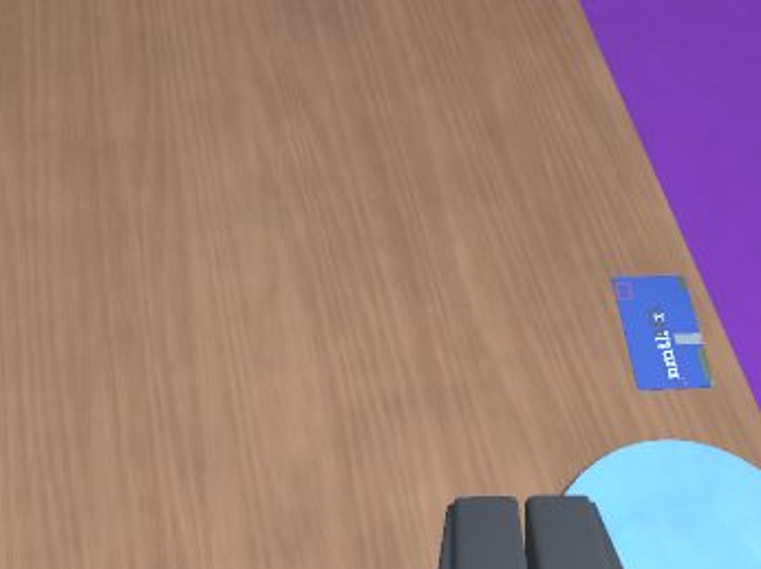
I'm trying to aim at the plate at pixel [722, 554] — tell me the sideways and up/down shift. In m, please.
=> Right 0.149 m, down 0.224 m.
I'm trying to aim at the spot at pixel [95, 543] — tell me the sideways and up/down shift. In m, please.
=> Left 0.203 m, down 0.191 m.
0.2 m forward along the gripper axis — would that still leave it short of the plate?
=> Yes.
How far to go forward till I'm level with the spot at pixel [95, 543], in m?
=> 0.308 m.
